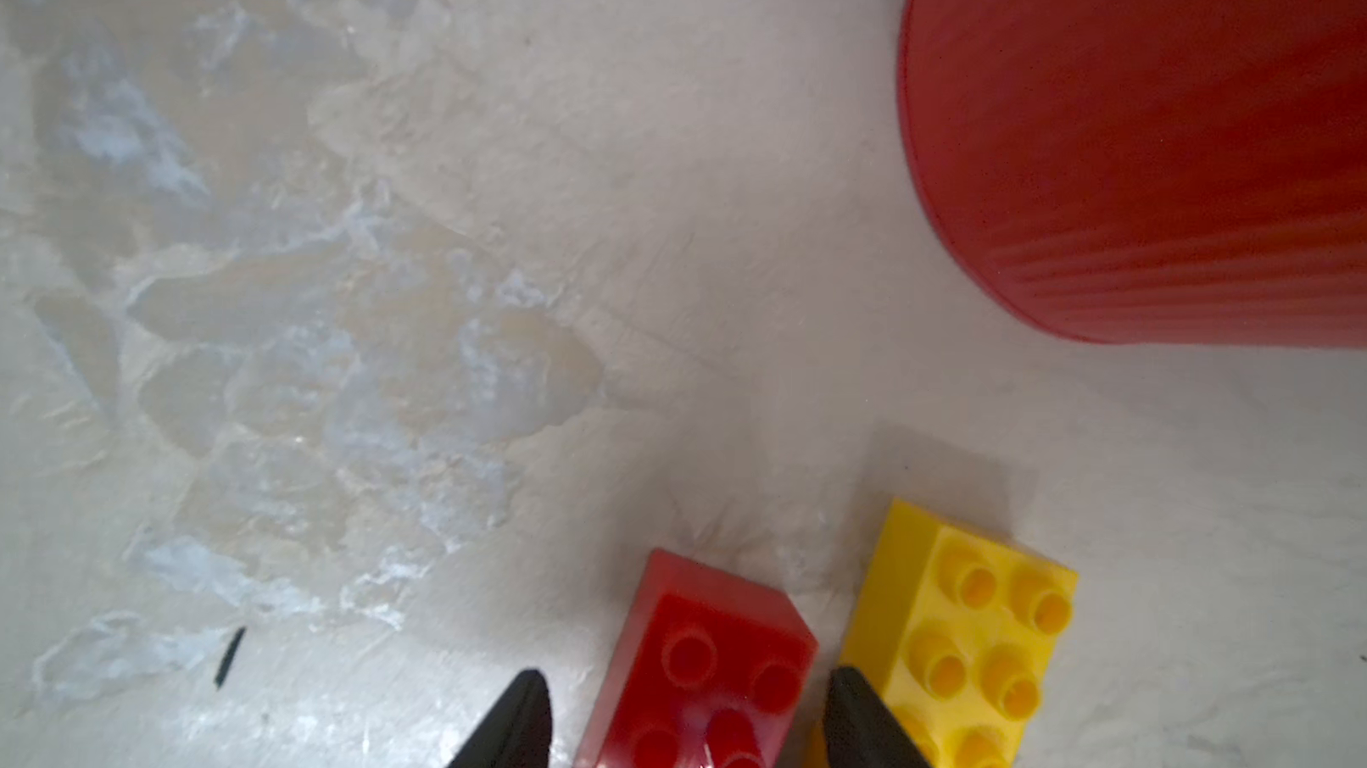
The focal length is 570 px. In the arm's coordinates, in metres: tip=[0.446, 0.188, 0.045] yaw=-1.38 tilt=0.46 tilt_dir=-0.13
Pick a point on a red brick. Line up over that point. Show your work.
Red brick: pixel (702, 745)
Spot straight below the gripper: (688, 695)
Gap right in the picture ≈ 0.003 m
Gap up in the picture ≈ -0.010 m
Picture right, in the arm's axes = (cos(yaw), sin(yaw)) = (cos(-1.38), sin(-1.38)) = (0.190, -0.982)
Picture up, in the arm's axes = (-sin(yaw), cos(yaw)) = (0.982, 0.190)
Move = gap right × picture right + gap up × picture up = 0.003 × (0.190, -0.982) + (-0.010) × (0.982, 0.190) = (-0.009, -0.005) m
Target = tip + move = (0.446, 0.188) + (-0.009, -0.005) = (0.437, 0.183) m
Distance to move = √((-0.009)² + (-0.005)²) = 0.010 m
Lined up already (within 0.02 m)? 0.010 < 0.02, so yes
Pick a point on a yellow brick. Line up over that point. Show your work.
Yellow brick: pixel (968, 654)
Spot straight below the gripper: (688, 695)
Gap right in the picture ≈ 0.055 m
Gap up in the picture ≈ 0.002 m
Picture right, in the arm's axes = (cos(yaw), sin(yaw)) = (cos(-1.38), sin(-1.38)) = (0.190, -0.982)
Picture up, in the arm's axes = (-sin(yaw), cos(yaw)) = (0.982, 0.190)
Move = gap right × picture right + gap up × picture up = 0.055 × (0.190, -0.982) + 0.002 × (0.982, 0.190) = (0.012, -0.054) m
Target = tip + move = (0.446, 0.188) + (0.012, -0.054) = (0.458, 0.134) m
Distance to move = √(0.012² + (-0.054)²) = 0.055 m
Lined up already (within 0.02 m)? 0.055 ≥ 0.02, so no
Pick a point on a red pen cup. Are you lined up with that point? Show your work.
Red pen cup: pixel (1205, 102)
Spot straight below the gripper: (688, 695)
Gap right in the picture ≈ 0.055 m
Gap up in the picture ≈ 0.082 m
Picture right, in the arm's axes = (cos(yaw), sin(yaw)) = (cos(-1.38), sin(-1.38)) = (0.190, -0.982)
Picture up, in the arm's axes = (-sin(yaw), cos(yaw)) = (0.982, 0.190)
Move = gap right × picture right + gap up × picture up = 0.055 × (0.190, -0.982) + 0.082 × (0.982, 0.190) = (0.091, -0.038) m
Target = tip + move = (0.446, 0.188) + (0.091, -0.038) = (0.537, 0.150) m
Distance to move = √(0.091² + (-0.038)²) = 0.099 m
Lined up (within 0.02 m)? 0.099 ≥ 0.02, so no
